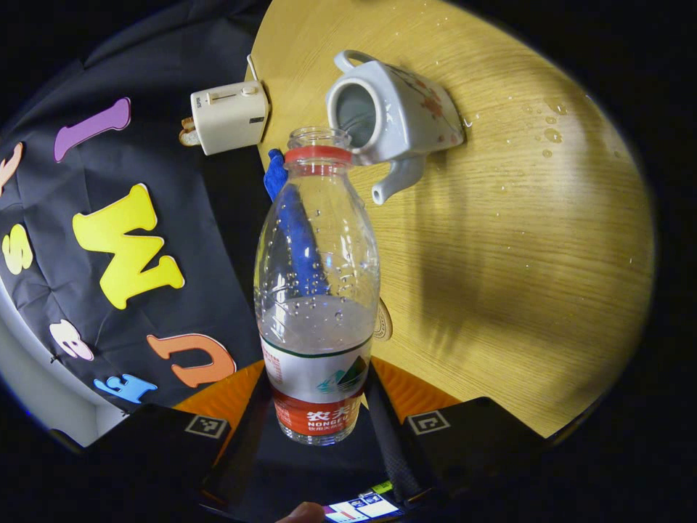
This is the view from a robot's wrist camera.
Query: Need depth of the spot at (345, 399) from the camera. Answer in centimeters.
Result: About 10.0cm
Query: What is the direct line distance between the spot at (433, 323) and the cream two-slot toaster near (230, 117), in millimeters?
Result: About 485mm
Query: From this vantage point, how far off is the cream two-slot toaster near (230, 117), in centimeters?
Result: About 30.8cm
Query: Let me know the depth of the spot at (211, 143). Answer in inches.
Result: About 13.9in
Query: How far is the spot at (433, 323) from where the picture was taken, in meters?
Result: About 0.212m
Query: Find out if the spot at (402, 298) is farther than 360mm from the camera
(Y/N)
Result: N
